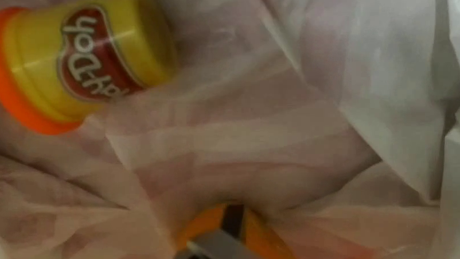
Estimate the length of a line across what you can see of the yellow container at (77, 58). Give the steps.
Real span ≈ 4.3 cm
Opposite edges: (68, 2), (88, 115)
Apparent span = sqrt((88 - 68)^2 + (115 - 2)^2) = 115 px
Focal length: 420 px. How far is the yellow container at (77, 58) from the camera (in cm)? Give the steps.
Distance = focal length * real span / apparent span = 420 * 4.3 / 115 = 15.7 cm
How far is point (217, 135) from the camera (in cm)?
23.0
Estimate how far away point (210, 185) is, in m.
0.258
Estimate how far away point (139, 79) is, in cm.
16.1
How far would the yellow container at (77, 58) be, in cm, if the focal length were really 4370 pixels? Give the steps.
Distance = focal length * real span / apparent span = 4370 * 4.3 / 115 = 163.4 cm
